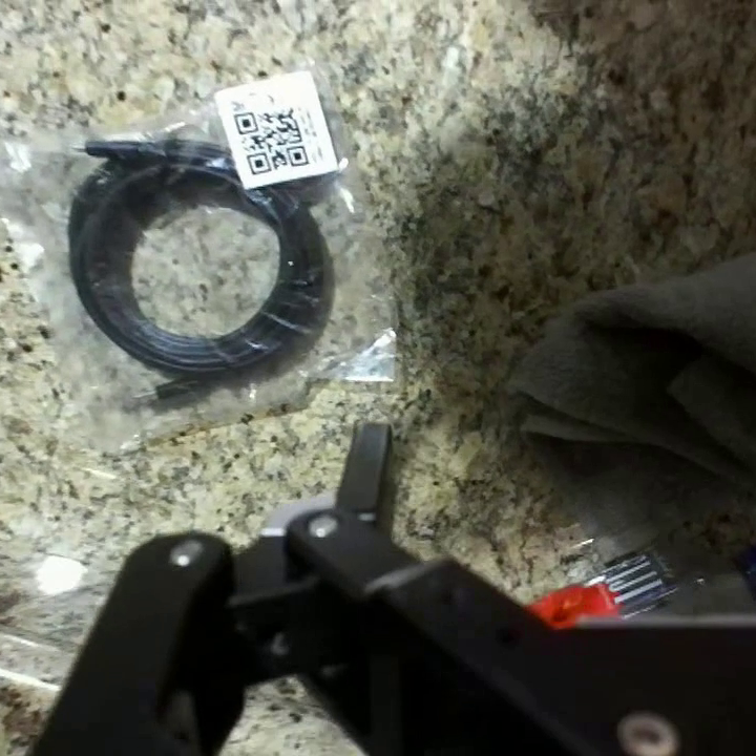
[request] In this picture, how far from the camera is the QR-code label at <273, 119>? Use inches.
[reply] approximately 15.5 in
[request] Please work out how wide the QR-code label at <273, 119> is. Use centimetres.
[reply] approximately 5.0 cm
